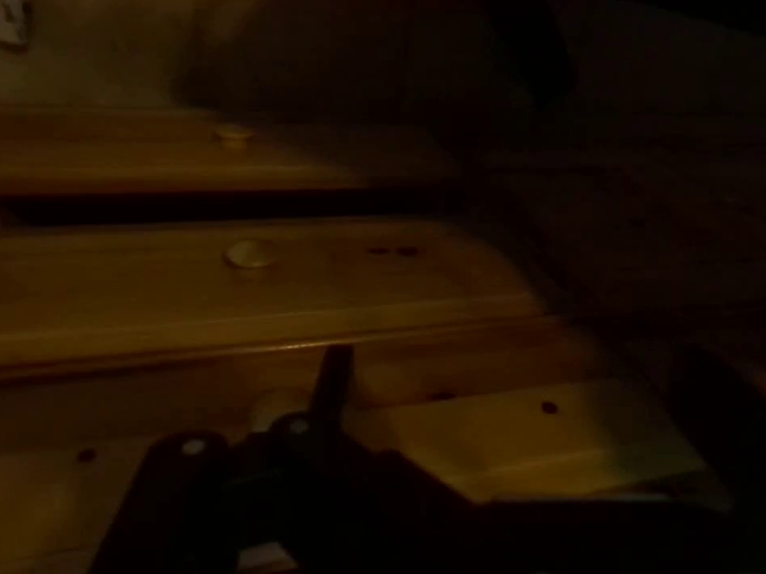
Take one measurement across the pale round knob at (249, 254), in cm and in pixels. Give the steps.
True span ~ 4.7 cm
Edge pixels: (224, 254), (277, 254)
Apparent span = 277 - 224 = 53 px
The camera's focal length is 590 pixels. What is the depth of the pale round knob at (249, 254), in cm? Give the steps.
Distance from the camera = focal length * true span / apparent span = 590 * 4.7 / 53 = 52.3 cm
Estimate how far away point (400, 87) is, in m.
0.92
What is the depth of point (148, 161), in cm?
62.6
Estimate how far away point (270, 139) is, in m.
0.73
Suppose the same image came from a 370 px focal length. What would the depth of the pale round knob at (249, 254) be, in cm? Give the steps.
Distance from the camera = focal length * true span / apparent span = 370 * 4.7 / 53 = 32.8 cm
